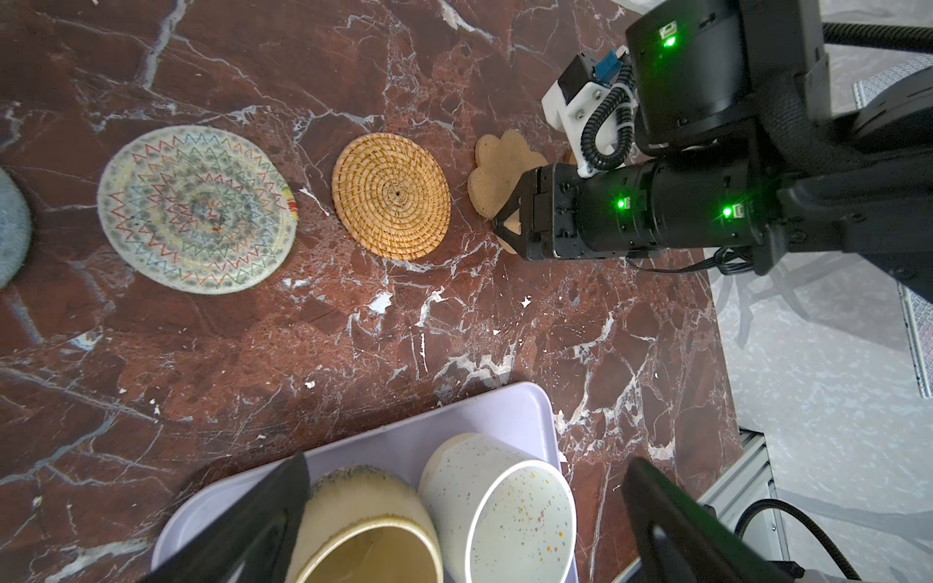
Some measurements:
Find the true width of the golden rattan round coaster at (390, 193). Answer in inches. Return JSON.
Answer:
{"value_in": 4}
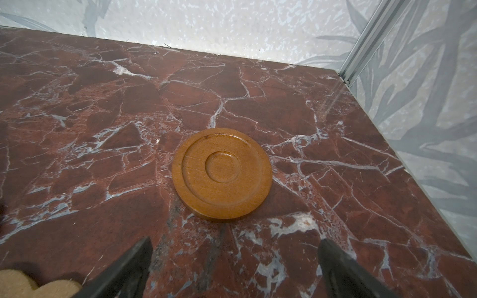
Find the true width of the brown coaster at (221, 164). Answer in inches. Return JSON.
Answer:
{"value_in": 4}
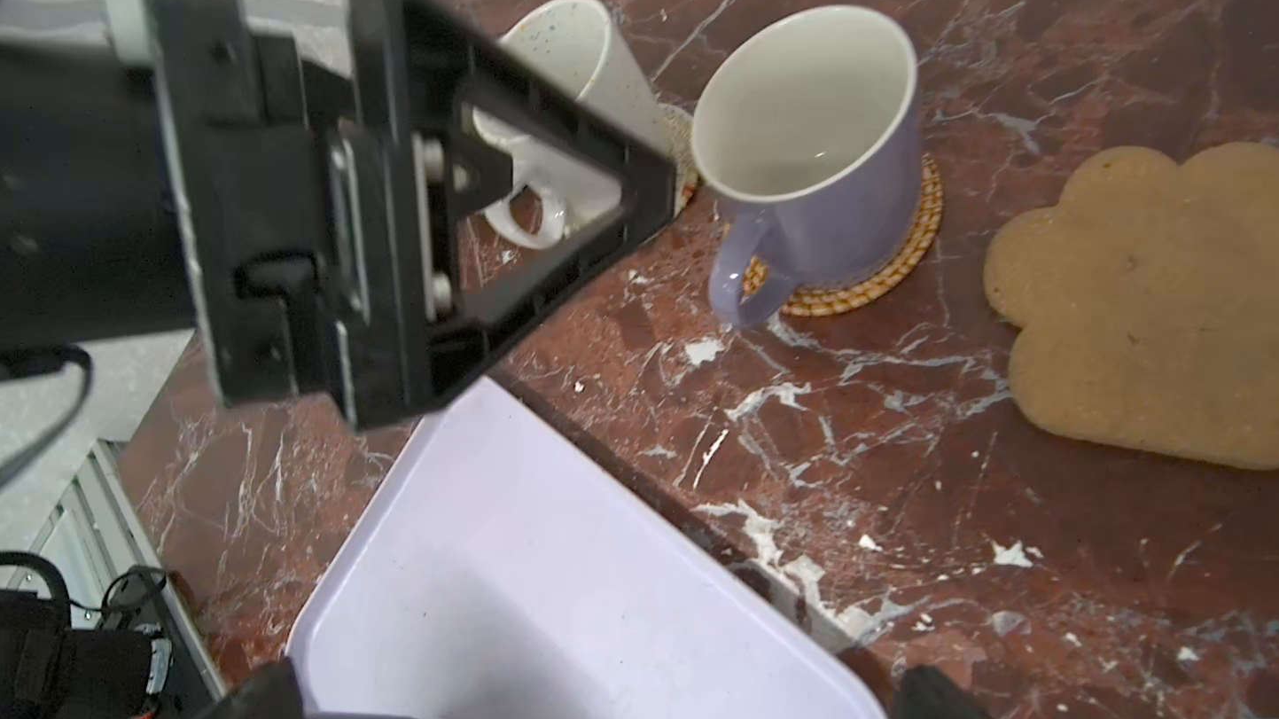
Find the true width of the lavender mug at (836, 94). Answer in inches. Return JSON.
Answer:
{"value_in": 3}
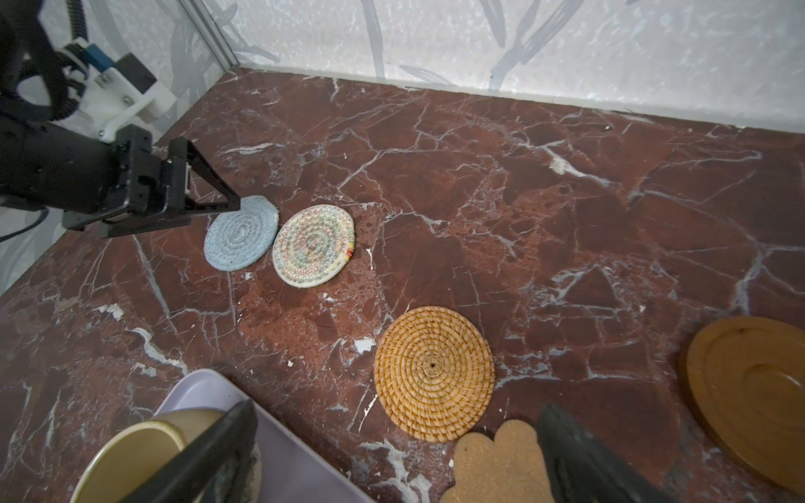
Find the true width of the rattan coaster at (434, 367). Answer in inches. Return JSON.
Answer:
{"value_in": 4}
